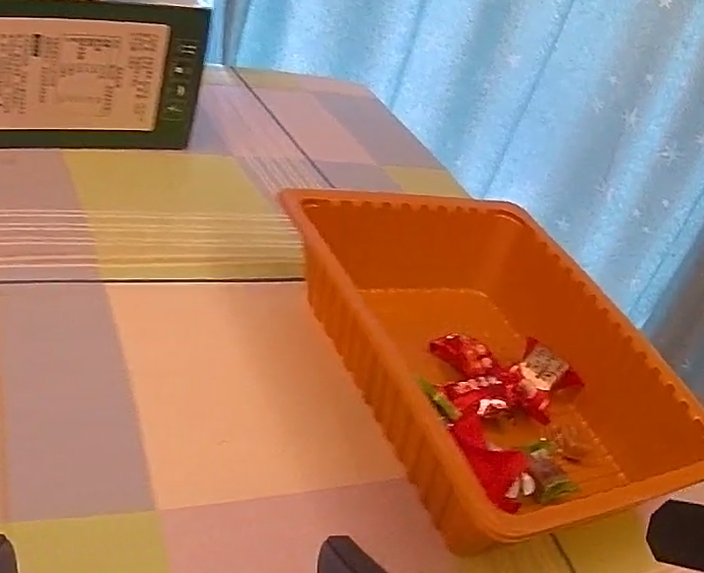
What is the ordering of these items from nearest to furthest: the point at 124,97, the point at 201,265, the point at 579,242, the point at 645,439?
the point at 645,439 → the point at 201,265 → the point at 124,97 → the point at 579,242

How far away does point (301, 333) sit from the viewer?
1.563ft

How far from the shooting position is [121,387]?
1.272 feet

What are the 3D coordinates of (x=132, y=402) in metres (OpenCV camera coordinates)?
(-0.114, 0.060, 0.381)

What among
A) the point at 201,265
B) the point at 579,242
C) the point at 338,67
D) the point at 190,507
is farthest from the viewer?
the point at 579,242

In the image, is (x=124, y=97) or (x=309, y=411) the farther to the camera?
(x=124, y=97)

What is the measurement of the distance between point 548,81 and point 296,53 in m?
0.34

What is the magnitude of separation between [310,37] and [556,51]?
0.33m

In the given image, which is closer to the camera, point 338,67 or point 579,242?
point 338,67

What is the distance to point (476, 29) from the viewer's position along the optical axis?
3.086ft

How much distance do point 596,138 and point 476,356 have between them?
681mm

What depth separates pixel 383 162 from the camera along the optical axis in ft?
2.39

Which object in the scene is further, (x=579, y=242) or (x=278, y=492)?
(x=579, y=242)

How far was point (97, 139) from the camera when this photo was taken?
579 millimetres

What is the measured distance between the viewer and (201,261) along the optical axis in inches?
19.77

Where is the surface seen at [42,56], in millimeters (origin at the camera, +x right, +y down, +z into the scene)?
(-223, -178, 519)

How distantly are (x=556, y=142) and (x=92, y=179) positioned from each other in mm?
725

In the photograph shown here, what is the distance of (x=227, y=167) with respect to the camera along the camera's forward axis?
0.62 m

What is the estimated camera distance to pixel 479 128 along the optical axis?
1.01 metres

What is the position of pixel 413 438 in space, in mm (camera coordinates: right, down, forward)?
(33, 77, 388)

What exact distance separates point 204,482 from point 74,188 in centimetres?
27.3

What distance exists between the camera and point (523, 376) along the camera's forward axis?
0.47 metres

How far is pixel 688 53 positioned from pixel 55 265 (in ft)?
2.95
